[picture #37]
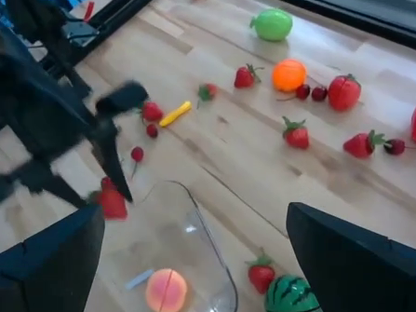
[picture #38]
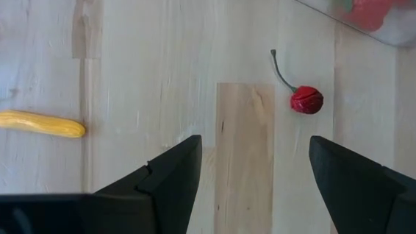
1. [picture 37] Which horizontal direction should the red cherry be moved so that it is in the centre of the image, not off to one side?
right
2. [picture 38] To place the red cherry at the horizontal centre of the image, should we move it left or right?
left
